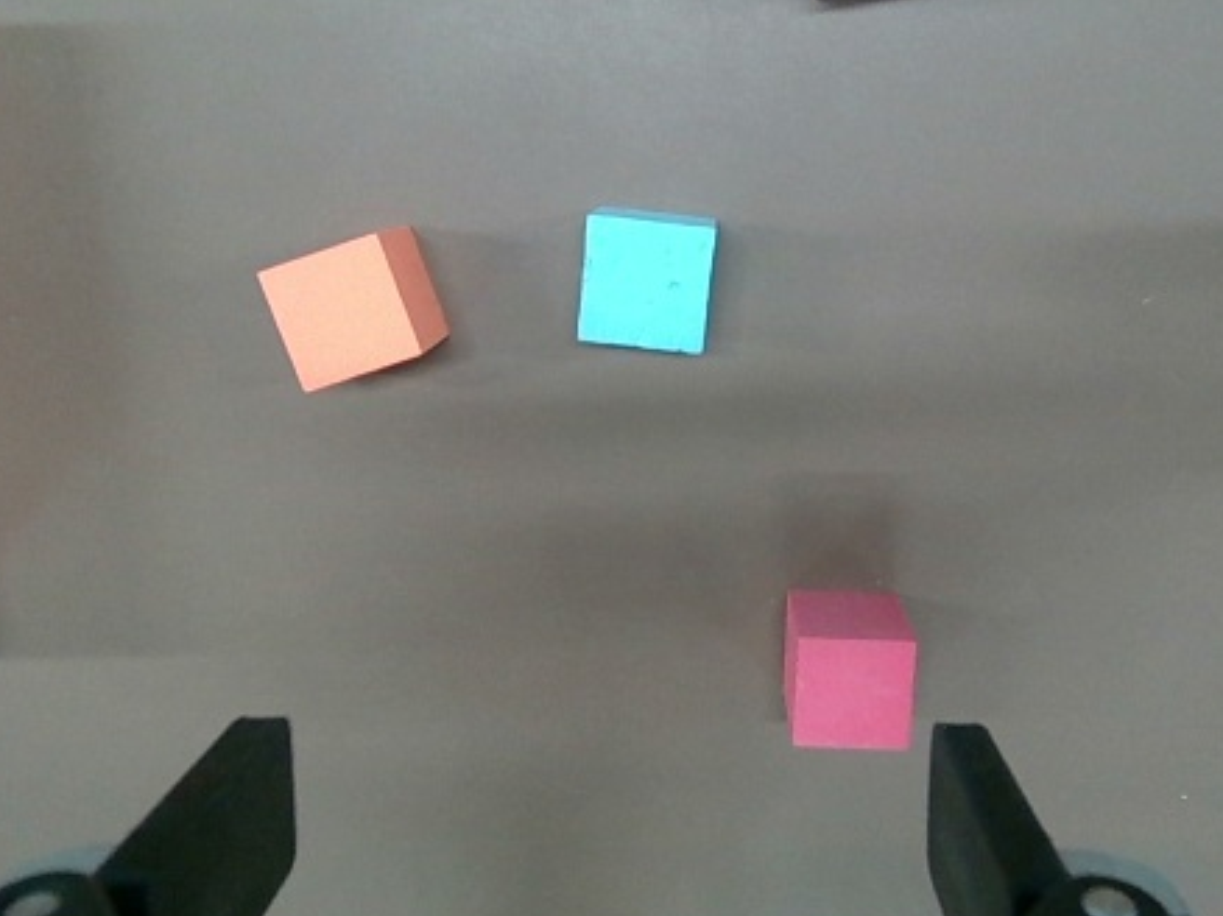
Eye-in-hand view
(1) Suppose two copies of the resting block near [356, 305] slid sideways at the same speed in opposite directions. Which way, right or left, is the one that exits the photo first going?
[A] left
[B] right
Solution: A
(2) To touch the resting block near [356, 305] and then the blue block near [649, 263], should the gripper travel to the left or right?
[A] left
[B] right
Solution: B
